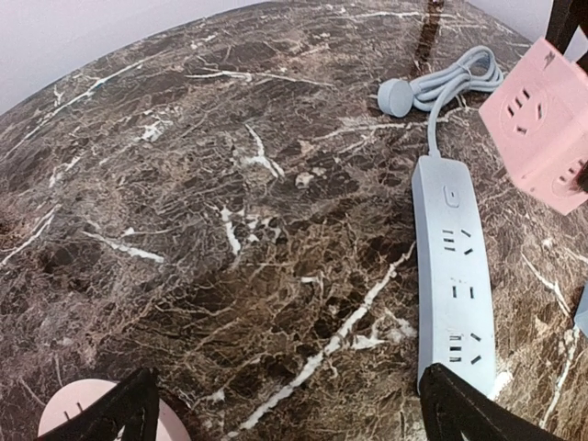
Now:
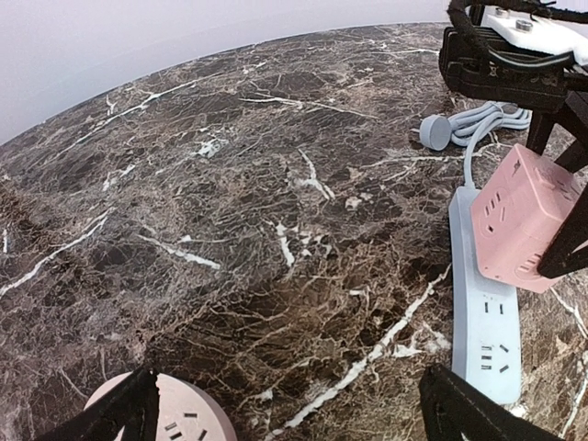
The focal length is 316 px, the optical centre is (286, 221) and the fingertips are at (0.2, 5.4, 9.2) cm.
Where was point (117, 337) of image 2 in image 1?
[68, 342]
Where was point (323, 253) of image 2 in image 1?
[272, 237]
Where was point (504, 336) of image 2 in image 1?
[476, 323]
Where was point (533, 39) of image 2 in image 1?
out of view
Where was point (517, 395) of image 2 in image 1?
[493, 384]
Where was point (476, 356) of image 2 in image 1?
[443, 347]
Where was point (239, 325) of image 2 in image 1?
[185, 322]
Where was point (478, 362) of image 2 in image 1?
[446, 354]
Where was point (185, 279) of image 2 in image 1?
[129, 276]
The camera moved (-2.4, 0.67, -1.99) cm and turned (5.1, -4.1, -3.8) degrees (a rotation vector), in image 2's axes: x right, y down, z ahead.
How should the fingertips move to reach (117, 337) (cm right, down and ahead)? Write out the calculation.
In image 1: (68, 342)
Lens distortion: too large to triangulate
Estimated depth ≈ 20.4 cm
Right of the camera ≈ -12.8 cm
Down from the camera ≈ 8.7 cm
Offset = (right, down, depth) - fingertips = (-12.8, 8.7, 20.4) - (0.2, 5.4, 9.2) = (-13.0, 3.3, 11.2) cm
Would the fingertips close on that exact spot? no
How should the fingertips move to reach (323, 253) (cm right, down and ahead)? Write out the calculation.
In image 1: (272, 237)
Lens distortion: small
Without the rotation = (272, 237) rotated by (-5.1, 4.1, 3.8) degrees = (293, 265)
Disparity in x = 293 - 323 = -30 px
Pixels from centre = 293 - 286 = 7 px
Depth = (focal length * move right - pixels from centre * move ahead) / disparity = (316 * (-2.4) - 7 * (-1.99)) / (-30) = (-758.4 - (-13.93)) / (-30) = -744.47 / (-30) = 24.8 cm
Right of the camera = (x - centre x) * depth / focal length = (323 - 286) * 24.8 / 316 = 2.9 cm
Down from the camera = (y - centre y) * depth / focal length = (253 - 221) * 24.8 / 316 = 2.5 cm
Offset = (right, down, depth) - fingertips = (2.9, 2.5, 24.8) - (0.2, 5.4, 9.2) = (2.7, -2.9, 15.6) cm
Would the fingertips close on that exact spot? no
